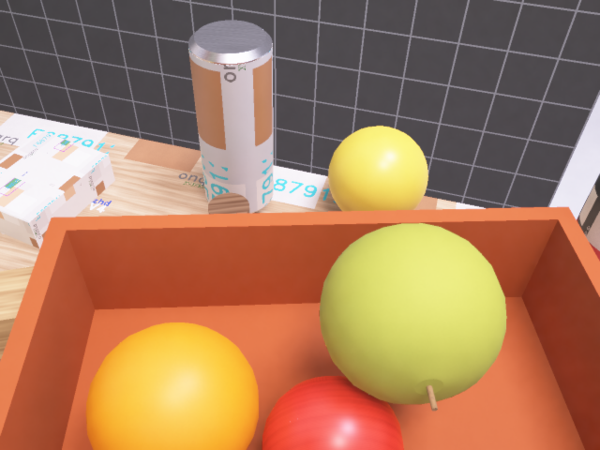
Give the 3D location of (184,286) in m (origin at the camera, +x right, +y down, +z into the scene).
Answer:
(-0.072, 0.038, 0.360)

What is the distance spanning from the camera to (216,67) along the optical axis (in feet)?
1.16

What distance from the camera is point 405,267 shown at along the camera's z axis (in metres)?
0.23

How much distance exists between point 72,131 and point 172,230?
0.800 ft

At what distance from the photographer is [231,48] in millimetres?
354

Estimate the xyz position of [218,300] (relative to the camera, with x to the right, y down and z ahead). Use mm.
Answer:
(-52, 48, 371)

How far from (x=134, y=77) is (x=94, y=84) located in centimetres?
7.7

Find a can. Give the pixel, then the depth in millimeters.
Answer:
(234,109), 372 millimeters

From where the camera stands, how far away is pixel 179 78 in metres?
0.83

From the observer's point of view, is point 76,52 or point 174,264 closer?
point 174,264

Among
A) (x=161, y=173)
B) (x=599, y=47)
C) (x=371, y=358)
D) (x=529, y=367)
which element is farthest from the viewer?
(x=599, y=47)

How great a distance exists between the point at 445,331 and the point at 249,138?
212mm

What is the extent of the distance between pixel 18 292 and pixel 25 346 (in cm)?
8.2

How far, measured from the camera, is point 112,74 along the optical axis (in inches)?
33.87

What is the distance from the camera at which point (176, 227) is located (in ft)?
1.06

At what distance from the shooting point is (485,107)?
2.400ft

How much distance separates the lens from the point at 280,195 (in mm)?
461

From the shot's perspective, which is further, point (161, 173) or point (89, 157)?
point (161, 173)
